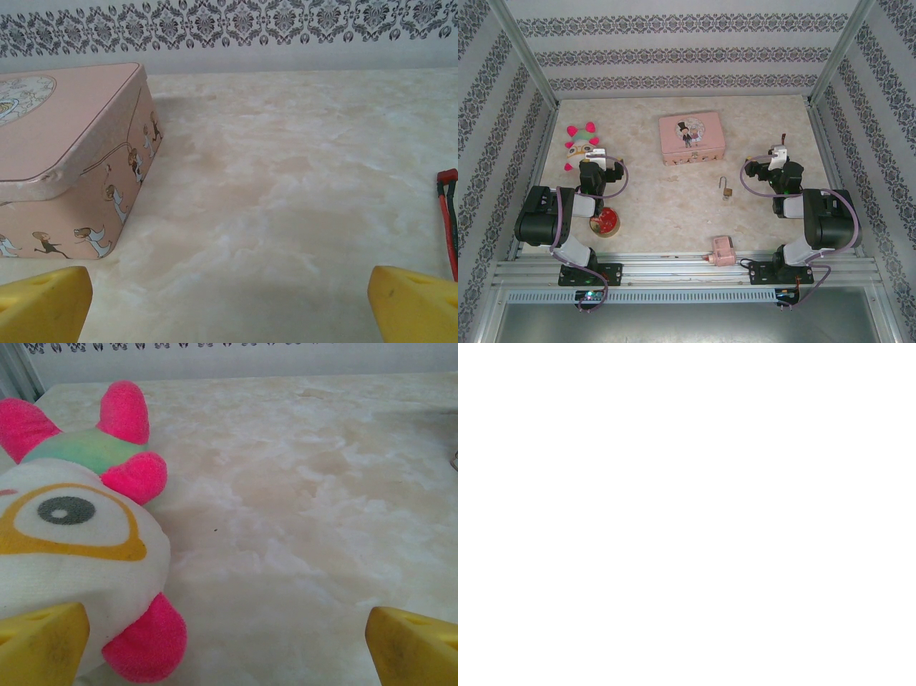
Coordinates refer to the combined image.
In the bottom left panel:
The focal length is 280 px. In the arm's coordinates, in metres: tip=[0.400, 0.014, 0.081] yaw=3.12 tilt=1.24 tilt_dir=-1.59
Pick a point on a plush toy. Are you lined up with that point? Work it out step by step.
Plush toy: at (72, 522)
Spot straight below the gripper: (227, 678)
Offset right in the image: about -0.065 m
Offset up in the image: about 0.040 m
Image right, in the arm's axes = (cos(yaw), sin(yaw)) = (cos(3.12), sin(3.12)) = (-1.000, 0.022)
Image up, in the arm's axes = (-sin(yaw), cos(yaw)) = (-0.022, -1.000)
Move = offset right * image right + offset up * image up = -0.065 * (-1.000, 0.022) + 0.040 * (-0.022, -1.000) = (0.064, -0.041) m
Target = tip + move = (0.400, 0.014) + (0.064, -0.041) = (0.464, -0.027) m
Distance to move = sqrt(0.064^2 + (-0.041)^2) = 0.076 m
Lined up (within 0.02 m)? 0.076 >= 0.02, so no
